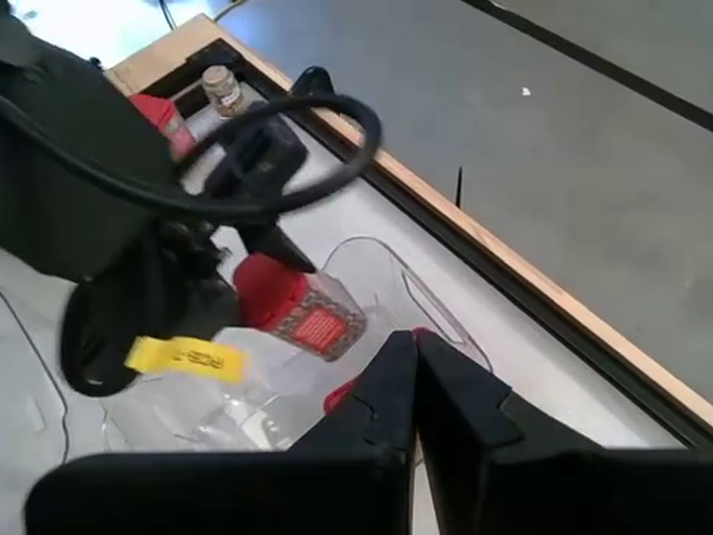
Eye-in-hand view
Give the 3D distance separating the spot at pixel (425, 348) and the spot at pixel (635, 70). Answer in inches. 82.1
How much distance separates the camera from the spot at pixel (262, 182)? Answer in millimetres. 241
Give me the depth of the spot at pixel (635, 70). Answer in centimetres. 174.7
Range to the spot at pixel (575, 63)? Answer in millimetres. 1800
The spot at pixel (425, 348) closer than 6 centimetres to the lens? no
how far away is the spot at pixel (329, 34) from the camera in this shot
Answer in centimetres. 206.4
